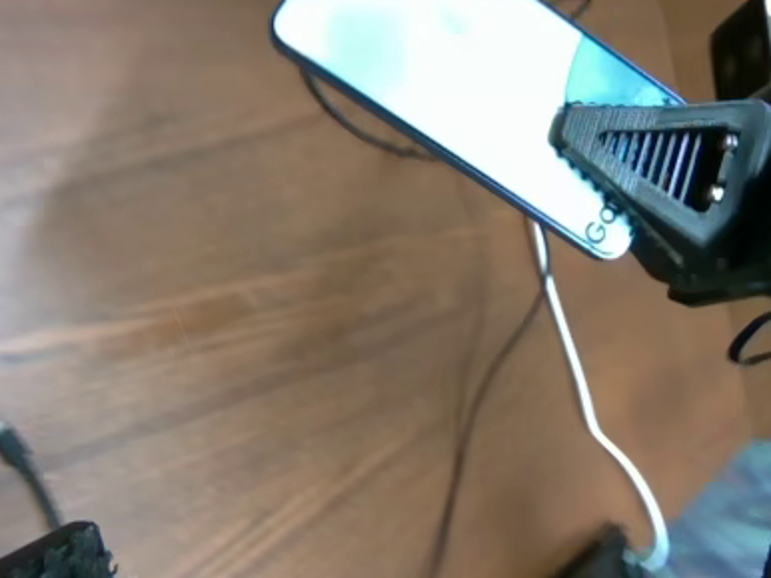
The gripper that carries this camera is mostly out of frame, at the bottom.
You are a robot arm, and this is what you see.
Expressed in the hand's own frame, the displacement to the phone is 0.1 in right, 2.4 in up and 7.7 in forward.
